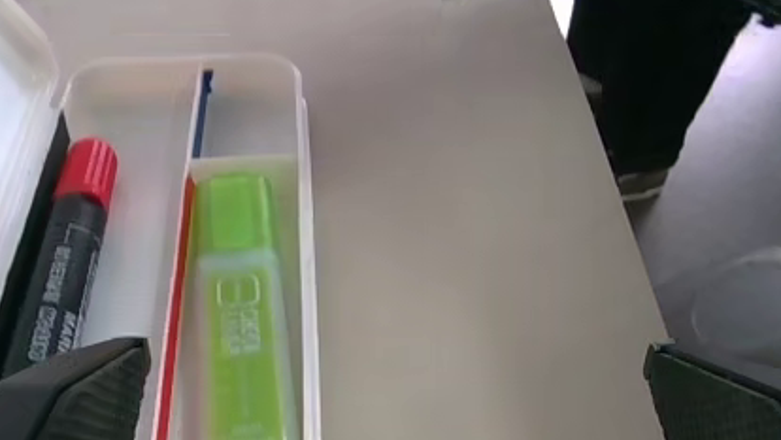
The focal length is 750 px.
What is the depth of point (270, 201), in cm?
23.6
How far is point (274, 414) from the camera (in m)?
0.186
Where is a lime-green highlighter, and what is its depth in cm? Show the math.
Pixel: (248, 403)
Edge pixels: (202, 351), (287, 348)
Size in the image = sqrt((287 - 202)**2 + (351 - 348)**2) = 85 px
Physical size ~ 2.3 cm
Depth = focal length * physical size / size in the image = 750 * 2.3 / 85 = 20.3 cm
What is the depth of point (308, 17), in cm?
32.3
